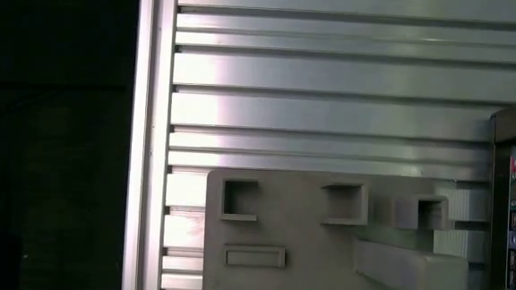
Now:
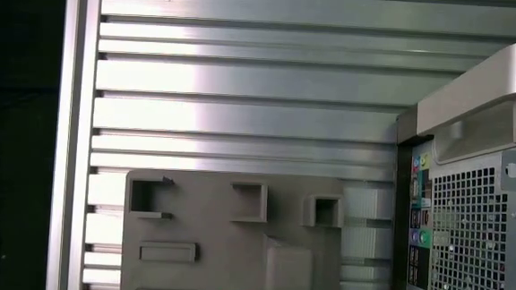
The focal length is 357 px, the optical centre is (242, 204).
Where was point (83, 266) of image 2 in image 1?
[161, 271]
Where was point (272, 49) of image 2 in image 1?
[359, 43]
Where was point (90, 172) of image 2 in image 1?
[167, 171]
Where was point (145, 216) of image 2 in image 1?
[237, 218]
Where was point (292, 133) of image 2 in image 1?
[381, 131]
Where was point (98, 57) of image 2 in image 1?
[174, 50]
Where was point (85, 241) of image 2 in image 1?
[163, 244]
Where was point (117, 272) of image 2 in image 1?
[199, 277]
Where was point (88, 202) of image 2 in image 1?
[165, 203]
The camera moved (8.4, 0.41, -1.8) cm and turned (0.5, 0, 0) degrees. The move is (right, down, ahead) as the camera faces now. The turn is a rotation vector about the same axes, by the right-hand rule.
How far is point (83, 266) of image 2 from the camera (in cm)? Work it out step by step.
Match in image 1: (161, 271)
Lens distortion: small
Without the rotation = (161, 271) rotated by (-0.5, 0, 0) degrees = (161, 274)
Disparity in x = 161 − 83 = 78 px
Pixels from centre = 161 − 242 = -81 px
Depth = (focal length × move right − pixels from centre × move ahead) ÷ disparity = (357 × 8.4 − (-81) × (-1.8)) ÷ 78 = (2998.8 − 145.8) ÷ 78 = 2853 ÷ 78 = 36.6 cm
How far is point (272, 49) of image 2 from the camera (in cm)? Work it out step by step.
Match in image 1: (359, 43)
Lens distortion: small
Without the rotation = (359, 43) rotated by (-0.5, 0, 0) degrees = (359, 47)
Disparity in x = 359 − 272 = 87 px
Pixels from centre = 359 − 242 = 117 px
Depth = (focal length × move right − pixels from centre × move ahead) ÷ disparity = (357 × 8.4 − 117 × (-1.8)) ÷ 87 = (2998.8 − (-210.6)) ÷ 87 = 3209.4 ÷ 87 = 36.9 cm
